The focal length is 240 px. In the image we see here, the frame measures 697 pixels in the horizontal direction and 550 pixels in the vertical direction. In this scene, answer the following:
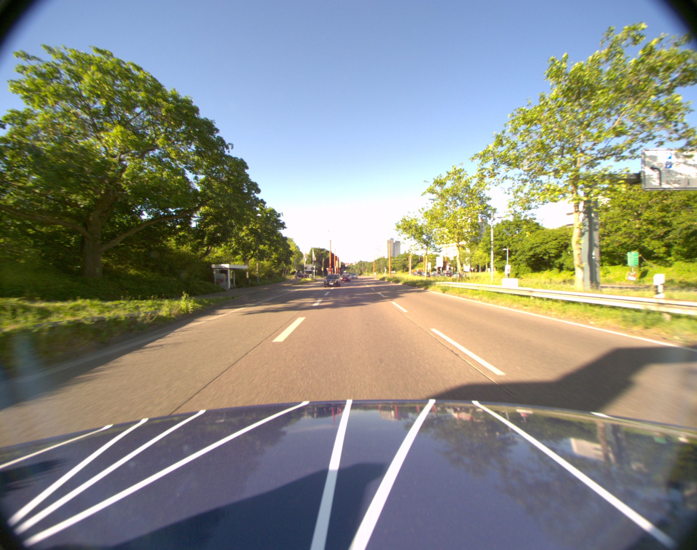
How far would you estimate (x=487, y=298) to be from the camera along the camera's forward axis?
11718mm

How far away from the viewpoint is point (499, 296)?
1177cm

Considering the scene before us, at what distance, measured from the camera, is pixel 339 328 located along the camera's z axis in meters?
7.38

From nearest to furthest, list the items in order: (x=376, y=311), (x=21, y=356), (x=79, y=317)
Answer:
(x=21, y=356) → (x=79, y=317) → (x=376, y=311)

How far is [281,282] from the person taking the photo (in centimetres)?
4014

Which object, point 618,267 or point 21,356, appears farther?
point 618,267

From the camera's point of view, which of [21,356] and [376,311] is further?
[376,311]

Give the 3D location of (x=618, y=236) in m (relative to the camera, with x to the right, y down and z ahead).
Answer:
(30.87, -4.68, 28.13)

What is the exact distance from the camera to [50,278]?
9986 millimetres

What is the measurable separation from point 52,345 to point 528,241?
2129 inches

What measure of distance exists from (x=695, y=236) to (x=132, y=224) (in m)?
51.7

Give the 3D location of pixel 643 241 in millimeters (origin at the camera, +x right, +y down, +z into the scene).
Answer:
(34487, -4213, 28777)

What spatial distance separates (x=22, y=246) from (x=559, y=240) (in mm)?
53972

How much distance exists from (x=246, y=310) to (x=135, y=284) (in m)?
6.71

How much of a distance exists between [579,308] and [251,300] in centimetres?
1684

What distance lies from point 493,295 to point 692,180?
10.9 m

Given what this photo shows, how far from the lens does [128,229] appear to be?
44.3 feet

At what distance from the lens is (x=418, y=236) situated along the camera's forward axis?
3185 cm

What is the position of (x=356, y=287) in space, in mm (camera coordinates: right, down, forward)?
(657, 1029, 25583)

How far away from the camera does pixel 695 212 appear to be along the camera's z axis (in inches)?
964

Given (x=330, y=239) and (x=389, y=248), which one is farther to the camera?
(x=389, y=248)

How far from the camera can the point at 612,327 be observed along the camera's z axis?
6.11 m

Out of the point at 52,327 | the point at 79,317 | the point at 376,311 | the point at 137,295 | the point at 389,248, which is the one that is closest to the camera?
the point at 52,327
